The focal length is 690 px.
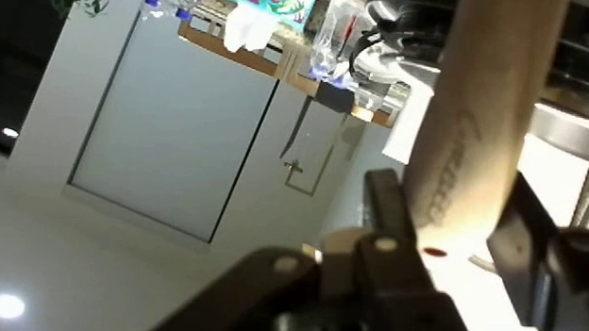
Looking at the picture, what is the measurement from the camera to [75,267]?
5.189 meters

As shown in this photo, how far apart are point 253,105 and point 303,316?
5083mm

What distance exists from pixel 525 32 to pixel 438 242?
0.048m

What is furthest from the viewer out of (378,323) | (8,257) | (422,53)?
(8,257)

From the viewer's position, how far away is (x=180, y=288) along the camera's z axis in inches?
211.21

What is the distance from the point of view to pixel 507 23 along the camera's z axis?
0.434 feet

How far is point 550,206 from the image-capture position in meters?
1.028

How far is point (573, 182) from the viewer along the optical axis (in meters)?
0.980

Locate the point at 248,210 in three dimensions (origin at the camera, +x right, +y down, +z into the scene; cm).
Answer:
(-34.3, 34.2, 527.3)

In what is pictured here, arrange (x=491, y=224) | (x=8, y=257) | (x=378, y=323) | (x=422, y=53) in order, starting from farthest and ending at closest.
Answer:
(x=8, y=257)
(x=422, y=53)
(x=491, y=224)
(x=378, y=323)

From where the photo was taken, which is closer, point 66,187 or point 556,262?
point 556,262

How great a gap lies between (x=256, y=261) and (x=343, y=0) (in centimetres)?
147.5

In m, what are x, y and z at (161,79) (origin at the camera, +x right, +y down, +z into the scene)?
(-0.983, -0.641, 5.190)

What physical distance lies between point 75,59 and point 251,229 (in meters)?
1.816

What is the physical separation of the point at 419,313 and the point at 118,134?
5371mm

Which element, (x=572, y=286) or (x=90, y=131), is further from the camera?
(x=90, y=131)

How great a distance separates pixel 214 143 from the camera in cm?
525.2

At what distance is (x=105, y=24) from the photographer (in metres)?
5.095

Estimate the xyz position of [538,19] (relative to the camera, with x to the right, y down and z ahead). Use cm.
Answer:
(4.7, -2.8, 13.1)

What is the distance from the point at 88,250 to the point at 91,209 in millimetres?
324

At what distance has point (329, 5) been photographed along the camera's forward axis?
157.0cm

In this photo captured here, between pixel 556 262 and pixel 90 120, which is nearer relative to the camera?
pixel 556 262

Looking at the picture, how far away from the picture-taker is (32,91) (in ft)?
17.354
